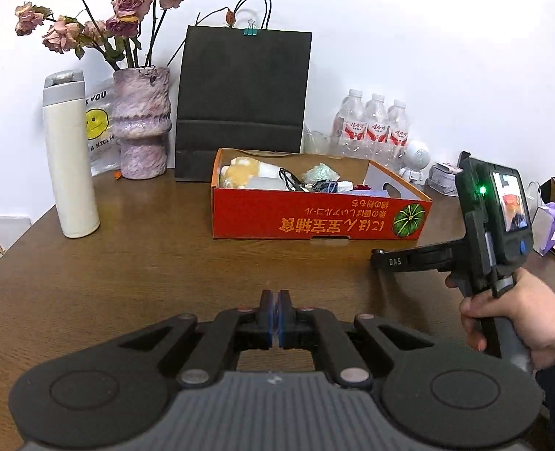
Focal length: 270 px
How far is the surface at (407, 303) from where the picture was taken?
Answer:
It's roughly 10.7 inches from the lens.
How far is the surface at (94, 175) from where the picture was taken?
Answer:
It's roughly 21.3 inches from the lens.
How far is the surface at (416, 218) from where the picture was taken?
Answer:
It's roughly 15.0 inches from the lens.
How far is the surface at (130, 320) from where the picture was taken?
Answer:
It's roughly 8.4 inches from the lens.
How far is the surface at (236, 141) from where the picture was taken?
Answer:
It's roughly 20.6 inches from the lens.
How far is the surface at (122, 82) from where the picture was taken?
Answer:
It's roughly 16.4 inches from the lens.
